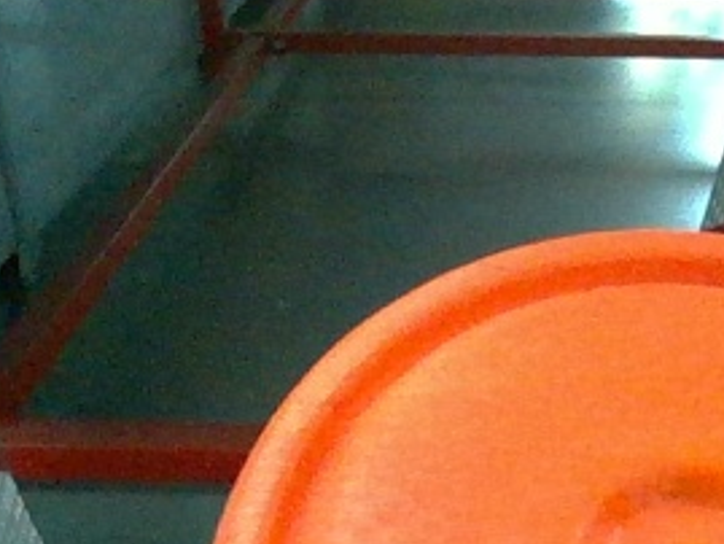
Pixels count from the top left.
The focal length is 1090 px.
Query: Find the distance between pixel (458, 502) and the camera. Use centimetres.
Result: Looks like 6.3 centimetres.
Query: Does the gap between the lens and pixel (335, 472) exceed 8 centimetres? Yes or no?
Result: No
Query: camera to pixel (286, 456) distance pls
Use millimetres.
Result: About 65 millimetres.
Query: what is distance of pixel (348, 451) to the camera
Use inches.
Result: It's roughly 2.6 inches from the lens.
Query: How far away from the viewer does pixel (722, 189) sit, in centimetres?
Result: 55.9 centimetres or so.
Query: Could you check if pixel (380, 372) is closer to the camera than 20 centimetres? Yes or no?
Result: Yes
